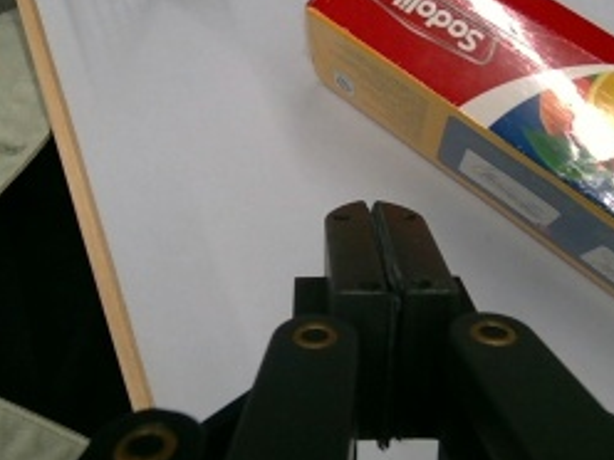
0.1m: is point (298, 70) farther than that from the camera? yes
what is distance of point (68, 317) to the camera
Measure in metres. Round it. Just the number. 0.27
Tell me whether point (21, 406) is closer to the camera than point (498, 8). no
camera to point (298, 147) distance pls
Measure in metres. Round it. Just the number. 0.22
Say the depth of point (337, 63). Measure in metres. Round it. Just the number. 0.20
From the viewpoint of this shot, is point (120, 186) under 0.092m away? no
